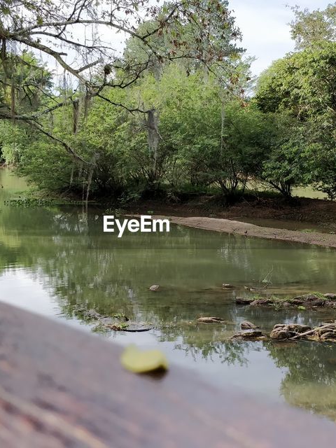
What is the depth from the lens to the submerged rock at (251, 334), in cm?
683.2
